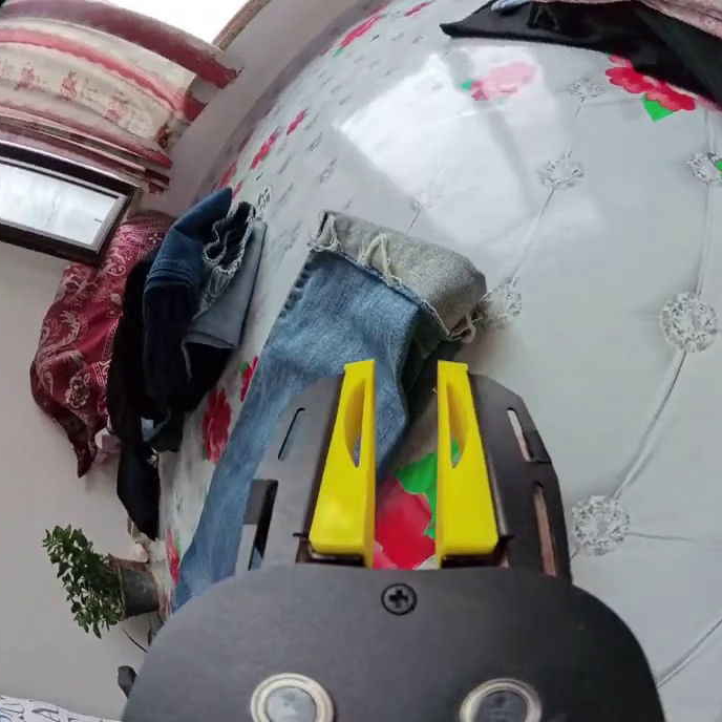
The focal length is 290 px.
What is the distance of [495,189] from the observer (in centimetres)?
18.2

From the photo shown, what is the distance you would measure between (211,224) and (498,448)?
476 mm

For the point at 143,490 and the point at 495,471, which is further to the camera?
the point at 143,490

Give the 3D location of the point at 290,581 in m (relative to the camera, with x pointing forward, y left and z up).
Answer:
(0.046, 0.015, -0.042)

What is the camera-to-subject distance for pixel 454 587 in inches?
1.68

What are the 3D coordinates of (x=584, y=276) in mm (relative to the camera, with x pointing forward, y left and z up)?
(131, -124, 49)

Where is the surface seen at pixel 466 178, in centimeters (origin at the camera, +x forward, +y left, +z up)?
(20.2, -8.2, 14.8)

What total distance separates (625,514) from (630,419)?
0.047 m

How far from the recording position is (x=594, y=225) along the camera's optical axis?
0.129 meters

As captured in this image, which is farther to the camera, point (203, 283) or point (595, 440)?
point (203, 283)

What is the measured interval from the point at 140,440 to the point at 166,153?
1.264 meters

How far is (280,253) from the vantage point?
0.402 meters

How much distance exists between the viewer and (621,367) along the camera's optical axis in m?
0.110

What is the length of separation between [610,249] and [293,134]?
0.687 m

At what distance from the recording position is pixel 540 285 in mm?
149

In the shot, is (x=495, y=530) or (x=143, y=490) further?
(x=143, y=490)

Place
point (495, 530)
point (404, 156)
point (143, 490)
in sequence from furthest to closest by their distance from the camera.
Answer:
1. point (143, 490)
2. point (404, 156)
3. point (495, 530)

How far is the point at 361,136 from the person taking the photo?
333 mm

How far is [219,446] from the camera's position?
42.9cm

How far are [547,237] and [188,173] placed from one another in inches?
63.90

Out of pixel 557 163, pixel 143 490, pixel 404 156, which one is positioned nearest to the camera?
pixel 557 163

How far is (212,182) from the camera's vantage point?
3.787ft

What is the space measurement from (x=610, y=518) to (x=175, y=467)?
0.805 meters
